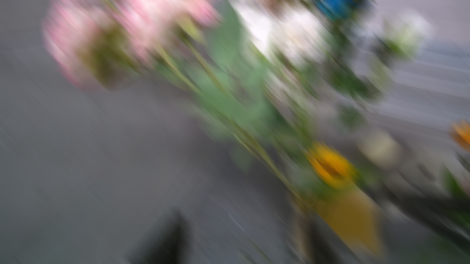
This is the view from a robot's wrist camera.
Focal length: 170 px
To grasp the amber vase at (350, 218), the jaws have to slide right.
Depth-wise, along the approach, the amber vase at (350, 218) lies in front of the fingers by 15 centimeters.
